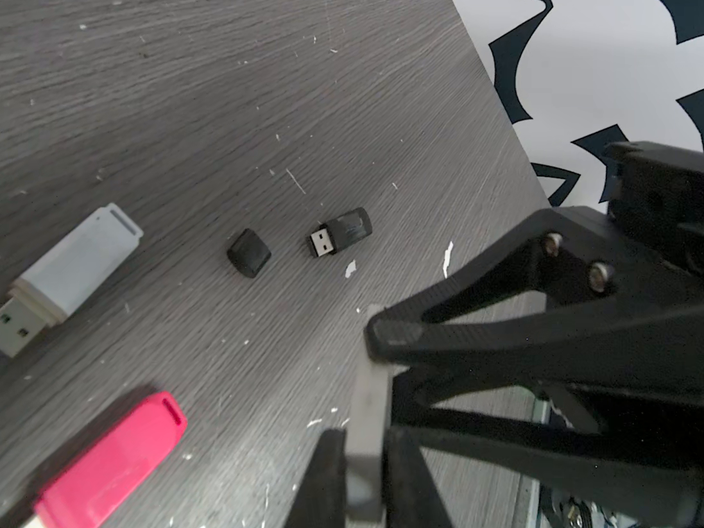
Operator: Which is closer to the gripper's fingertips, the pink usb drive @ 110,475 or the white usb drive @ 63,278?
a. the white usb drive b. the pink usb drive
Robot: b
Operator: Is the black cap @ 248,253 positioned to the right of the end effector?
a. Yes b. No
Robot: b
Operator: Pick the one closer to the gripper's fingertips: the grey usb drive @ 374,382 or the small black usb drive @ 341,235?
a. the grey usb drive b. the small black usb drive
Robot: a
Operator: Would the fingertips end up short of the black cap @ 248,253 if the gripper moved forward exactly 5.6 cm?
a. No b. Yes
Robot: b
